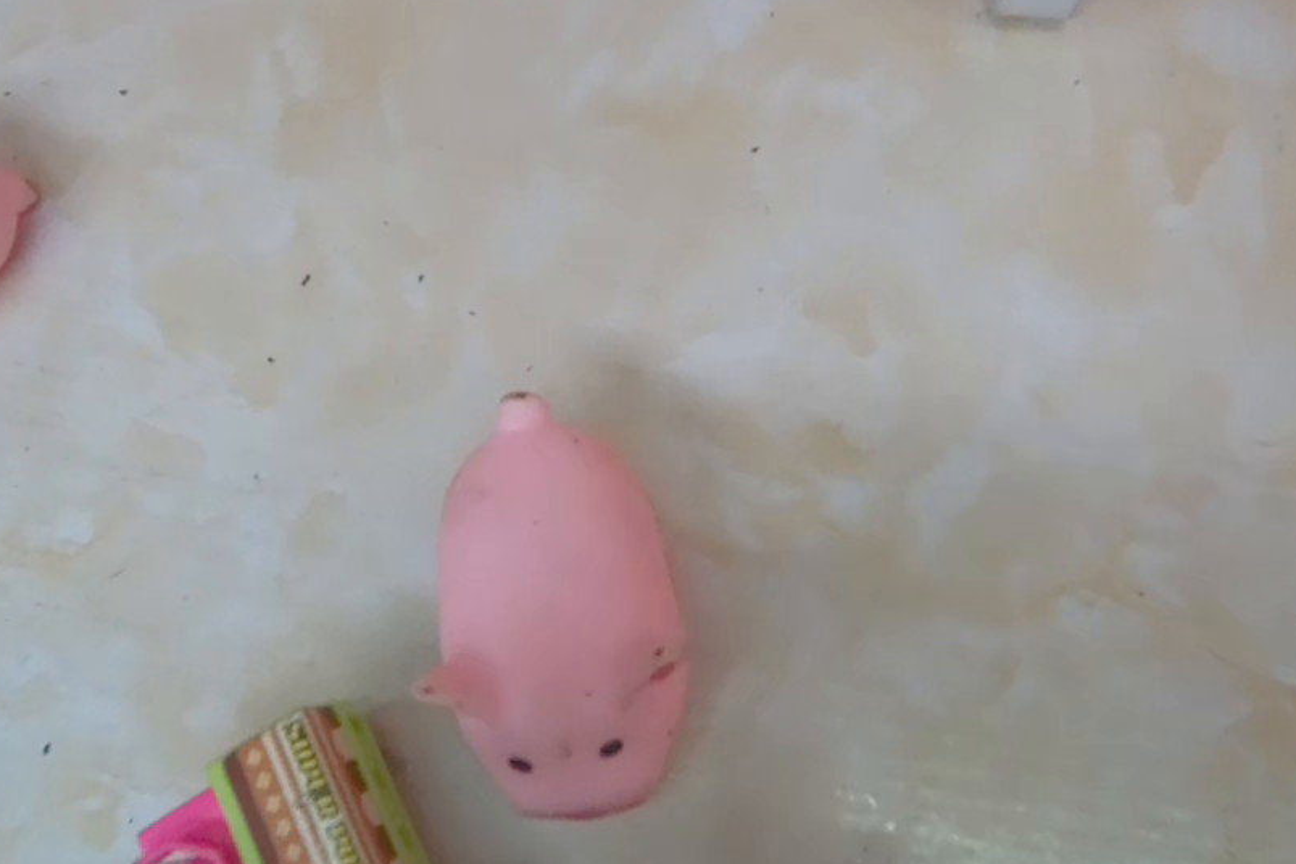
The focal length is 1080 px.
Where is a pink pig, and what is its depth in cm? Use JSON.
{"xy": [566, 692], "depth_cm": 13.0}
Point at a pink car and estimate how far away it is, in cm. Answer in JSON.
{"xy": [299, 839], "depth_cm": 12.8}
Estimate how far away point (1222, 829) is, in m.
0.136
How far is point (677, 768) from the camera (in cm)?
14.8
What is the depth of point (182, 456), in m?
0.173
